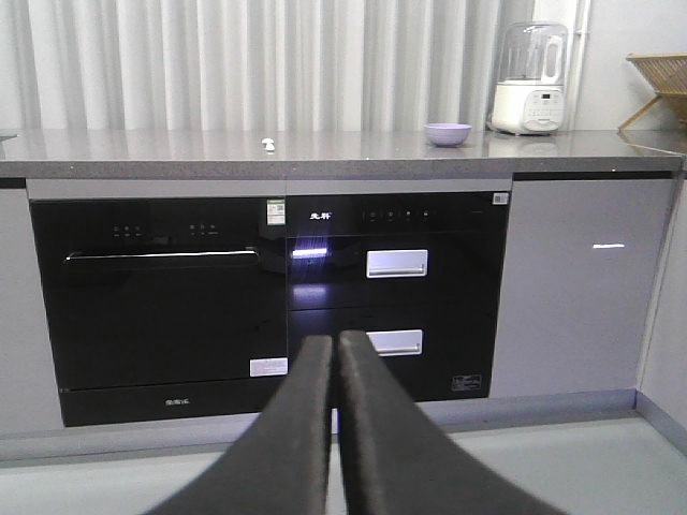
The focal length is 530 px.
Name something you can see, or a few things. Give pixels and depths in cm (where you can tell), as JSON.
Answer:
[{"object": "bowl", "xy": [447, 132], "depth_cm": 145.5}, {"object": "grey counter", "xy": [139, 150]}, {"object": "spoon", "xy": [268, 144]}, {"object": "wooden rack", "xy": [661, 86], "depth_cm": 187.2}, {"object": "white blender", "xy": [529, 81], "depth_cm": 176.7}, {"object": "green sticker", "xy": [275, 212], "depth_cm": 129.6}]

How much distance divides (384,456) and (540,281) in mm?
1505

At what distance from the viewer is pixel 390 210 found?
133.7 cm

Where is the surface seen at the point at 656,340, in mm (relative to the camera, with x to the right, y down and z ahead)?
(933, 310, 1540)

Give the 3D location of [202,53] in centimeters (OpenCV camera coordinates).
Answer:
(-42.8, -59.4, 175.4)

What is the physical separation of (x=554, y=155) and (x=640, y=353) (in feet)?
2.268

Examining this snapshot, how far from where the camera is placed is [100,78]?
69.36 inches

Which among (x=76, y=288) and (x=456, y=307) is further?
(x=456, y=307)

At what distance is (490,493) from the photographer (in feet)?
0.201

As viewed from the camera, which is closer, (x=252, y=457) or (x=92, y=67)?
(x=252, y=457)

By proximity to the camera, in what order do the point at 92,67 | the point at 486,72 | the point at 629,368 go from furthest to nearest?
the point at 486,72 → the point at 92,67 → the point at 629,368

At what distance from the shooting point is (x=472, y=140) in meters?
1.642

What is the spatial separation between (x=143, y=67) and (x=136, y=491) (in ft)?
4.239

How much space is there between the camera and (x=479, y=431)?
5.155 feet

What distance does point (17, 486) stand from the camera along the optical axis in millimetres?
1343

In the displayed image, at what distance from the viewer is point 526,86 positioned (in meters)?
1.727

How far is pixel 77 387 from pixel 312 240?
0.708 m

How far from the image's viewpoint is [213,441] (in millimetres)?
1481
